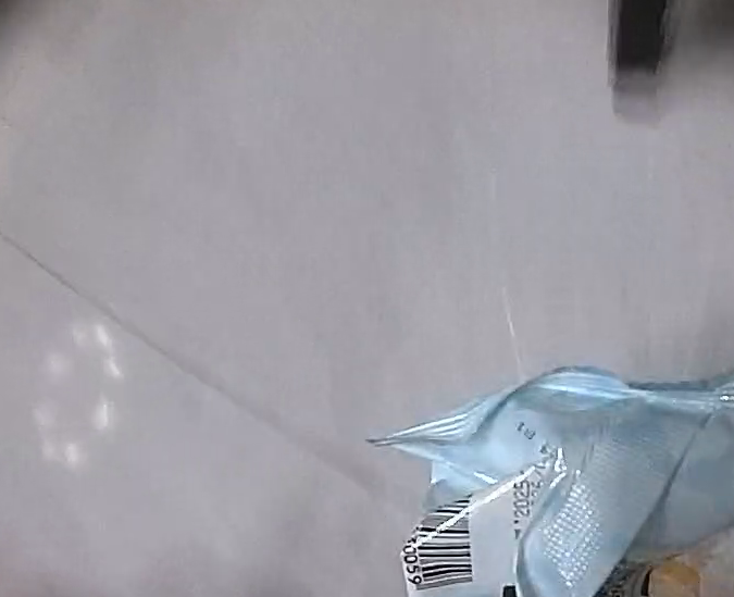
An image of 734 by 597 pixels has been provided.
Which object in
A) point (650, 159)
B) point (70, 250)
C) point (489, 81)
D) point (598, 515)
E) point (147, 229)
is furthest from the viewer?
point (70, 250)

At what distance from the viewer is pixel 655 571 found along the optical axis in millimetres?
96

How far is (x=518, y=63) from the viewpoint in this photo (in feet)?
0.764

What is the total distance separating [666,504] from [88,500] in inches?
11.08

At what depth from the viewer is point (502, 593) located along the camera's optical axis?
10.0cm

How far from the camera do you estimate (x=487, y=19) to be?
9.60 inches

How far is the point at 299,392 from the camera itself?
249 millimetres

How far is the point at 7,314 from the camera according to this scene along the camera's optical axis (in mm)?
366

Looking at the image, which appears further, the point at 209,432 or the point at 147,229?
the point at 147,229

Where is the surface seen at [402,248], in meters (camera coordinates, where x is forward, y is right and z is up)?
(0.239, 0.012, 0.018)

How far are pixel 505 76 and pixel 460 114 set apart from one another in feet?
0.070

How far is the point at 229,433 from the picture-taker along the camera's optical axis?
26.2 cm

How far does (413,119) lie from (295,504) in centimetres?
14.9

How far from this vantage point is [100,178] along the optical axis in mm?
338

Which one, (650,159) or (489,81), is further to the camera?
(489,81)

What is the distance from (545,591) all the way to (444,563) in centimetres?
2.1

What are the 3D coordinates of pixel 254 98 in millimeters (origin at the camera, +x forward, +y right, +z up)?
(291, -54, 90)

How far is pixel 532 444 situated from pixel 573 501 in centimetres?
1.3

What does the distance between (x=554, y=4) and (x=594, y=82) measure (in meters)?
0.041

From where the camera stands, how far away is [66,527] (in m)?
0.302

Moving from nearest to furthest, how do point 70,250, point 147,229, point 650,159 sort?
point 650,159, point 147,229, point 70,250

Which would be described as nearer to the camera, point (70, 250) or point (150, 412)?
point (150, 412)

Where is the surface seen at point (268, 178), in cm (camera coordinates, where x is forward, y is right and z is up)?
(27.6, -4.3, 5.0)
